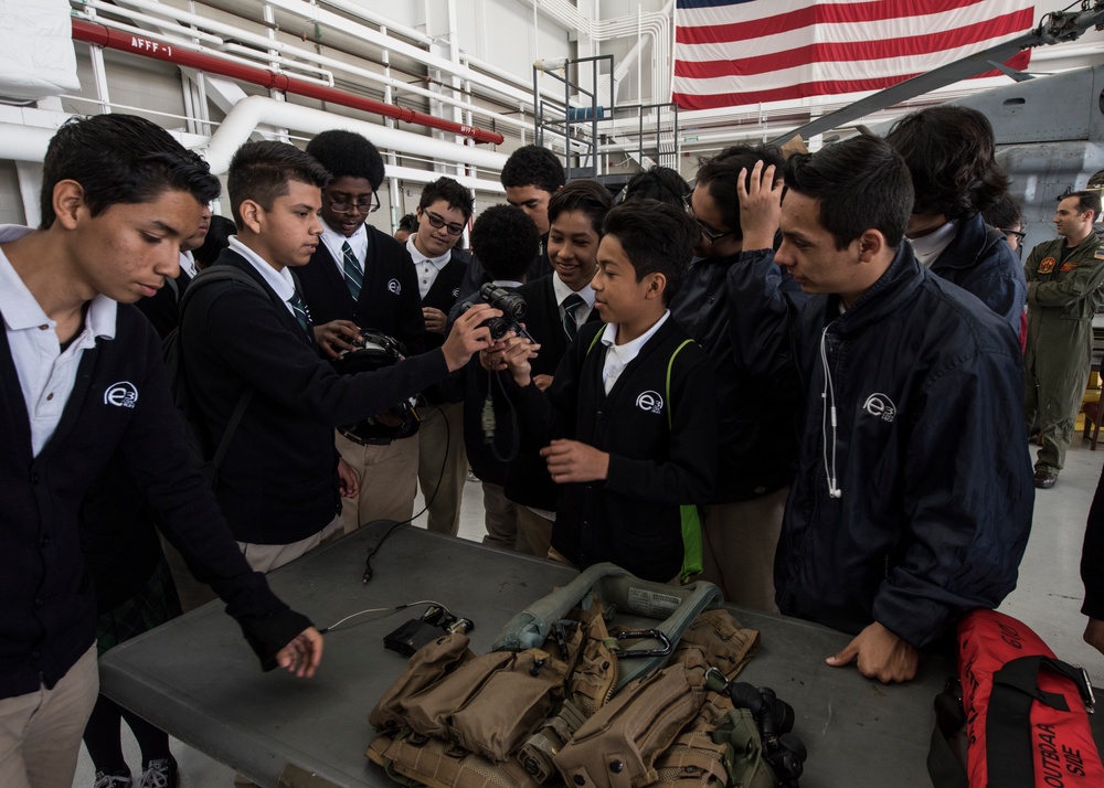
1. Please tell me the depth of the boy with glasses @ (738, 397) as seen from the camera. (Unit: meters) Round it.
1.74 meters.
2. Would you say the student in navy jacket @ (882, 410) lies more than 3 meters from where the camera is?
No.
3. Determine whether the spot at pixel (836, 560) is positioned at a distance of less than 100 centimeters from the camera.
No.
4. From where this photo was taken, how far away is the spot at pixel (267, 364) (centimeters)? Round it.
146 centimeters.
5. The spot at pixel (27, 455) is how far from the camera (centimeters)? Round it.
114 centimeters.
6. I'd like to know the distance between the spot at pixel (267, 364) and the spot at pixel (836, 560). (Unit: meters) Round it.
1.14 meters.
